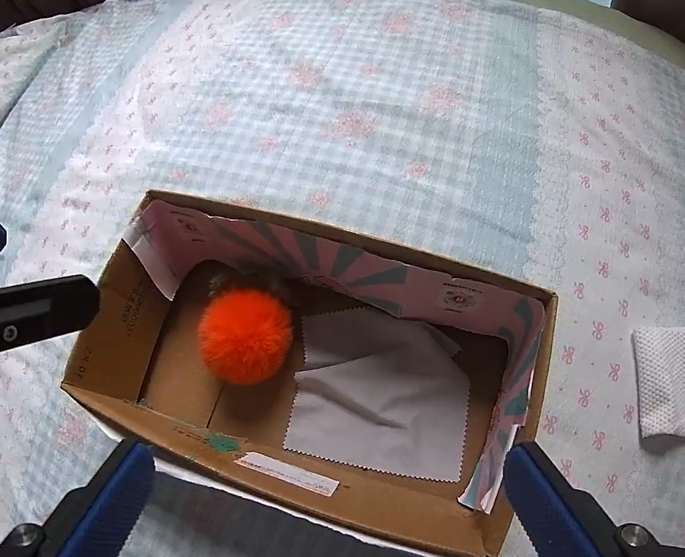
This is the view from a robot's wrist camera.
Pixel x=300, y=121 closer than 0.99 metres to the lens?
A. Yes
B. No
A
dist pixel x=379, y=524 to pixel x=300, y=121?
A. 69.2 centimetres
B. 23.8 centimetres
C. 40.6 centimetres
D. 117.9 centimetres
C
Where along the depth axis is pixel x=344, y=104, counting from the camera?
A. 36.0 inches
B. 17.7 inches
B
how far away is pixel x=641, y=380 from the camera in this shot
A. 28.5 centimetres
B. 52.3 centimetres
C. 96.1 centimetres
A
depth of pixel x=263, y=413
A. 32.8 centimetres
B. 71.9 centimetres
A
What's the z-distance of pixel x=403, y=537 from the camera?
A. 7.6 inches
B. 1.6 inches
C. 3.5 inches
A
